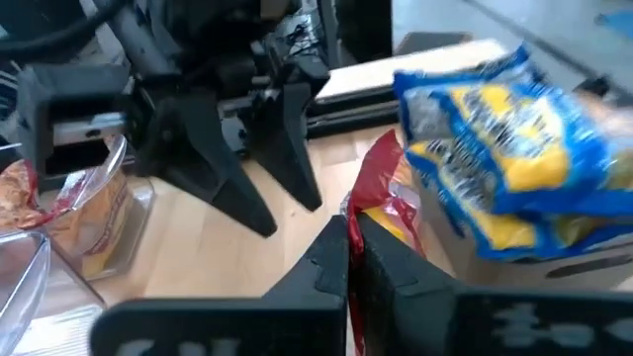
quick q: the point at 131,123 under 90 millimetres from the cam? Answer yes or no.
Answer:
no
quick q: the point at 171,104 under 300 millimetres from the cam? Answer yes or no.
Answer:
yes
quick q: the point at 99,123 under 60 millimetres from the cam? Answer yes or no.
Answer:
no
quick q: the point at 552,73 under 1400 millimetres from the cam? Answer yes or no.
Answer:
no
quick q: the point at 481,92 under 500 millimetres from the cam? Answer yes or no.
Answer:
yes
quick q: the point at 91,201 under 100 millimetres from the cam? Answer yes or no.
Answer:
no
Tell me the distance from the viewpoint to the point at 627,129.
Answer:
183 millimetres
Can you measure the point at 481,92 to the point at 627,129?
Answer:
90 millimetres
